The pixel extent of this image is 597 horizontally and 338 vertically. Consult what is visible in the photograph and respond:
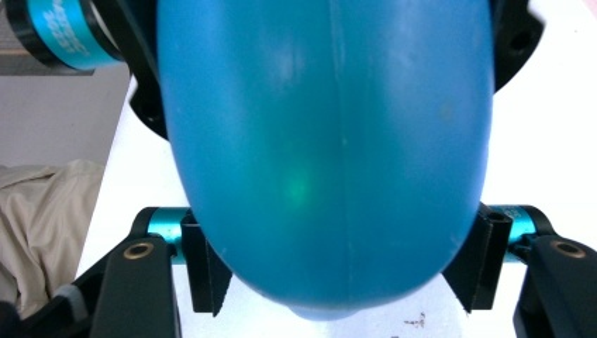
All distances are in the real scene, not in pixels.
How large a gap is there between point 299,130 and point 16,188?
452mm

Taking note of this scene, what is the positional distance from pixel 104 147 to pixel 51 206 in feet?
2.204

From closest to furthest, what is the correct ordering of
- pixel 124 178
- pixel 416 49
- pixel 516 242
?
pixel 416 49
pixel 516 242
pixel 124 178

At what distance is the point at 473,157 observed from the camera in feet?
0.153

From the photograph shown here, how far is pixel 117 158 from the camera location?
0.873ft

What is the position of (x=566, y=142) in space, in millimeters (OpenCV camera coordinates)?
(232, -22, 262)

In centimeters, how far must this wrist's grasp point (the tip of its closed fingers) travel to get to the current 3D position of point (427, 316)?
15.1

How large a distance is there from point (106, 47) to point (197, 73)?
1.25 inches

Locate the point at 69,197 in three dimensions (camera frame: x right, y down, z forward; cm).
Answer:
(-27.0, 3.5, 35.9)

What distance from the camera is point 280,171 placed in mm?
43

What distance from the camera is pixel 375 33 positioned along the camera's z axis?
3.8 centimetres

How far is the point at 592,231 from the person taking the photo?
0.226 meters

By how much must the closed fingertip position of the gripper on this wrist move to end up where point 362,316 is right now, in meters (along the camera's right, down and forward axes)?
(0.035, 0.093, 0.093)

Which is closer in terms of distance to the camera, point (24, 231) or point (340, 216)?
point (340, 216)

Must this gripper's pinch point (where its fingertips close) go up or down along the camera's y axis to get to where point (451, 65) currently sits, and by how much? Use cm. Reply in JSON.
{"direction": "up", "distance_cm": 2.1}

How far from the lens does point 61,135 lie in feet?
3.162

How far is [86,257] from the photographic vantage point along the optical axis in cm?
22.6

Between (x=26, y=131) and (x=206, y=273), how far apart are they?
1248 millimetres

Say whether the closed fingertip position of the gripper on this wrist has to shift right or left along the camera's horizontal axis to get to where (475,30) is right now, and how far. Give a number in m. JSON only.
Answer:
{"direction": "right", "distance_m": 0.016}

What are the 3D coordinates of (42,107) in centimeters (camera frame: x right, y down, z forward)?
(-85.9, -20.5, 102.3)

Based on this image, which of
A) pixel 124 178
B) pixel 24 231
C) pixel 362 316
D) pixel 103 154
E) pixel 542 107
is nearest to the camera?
pixel 362 316

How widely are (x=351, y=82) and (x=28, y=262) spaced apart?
0.446 meters

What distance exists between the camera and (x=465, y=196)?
0.158 ft

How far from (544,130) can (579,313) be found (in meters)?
0.290

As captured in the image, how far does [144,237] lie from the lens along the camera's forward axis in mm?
70

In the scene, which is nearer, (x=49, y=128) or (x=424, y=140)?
(x=424, y=140)

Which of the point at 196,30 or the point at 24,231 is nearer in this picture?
the point at 196,30
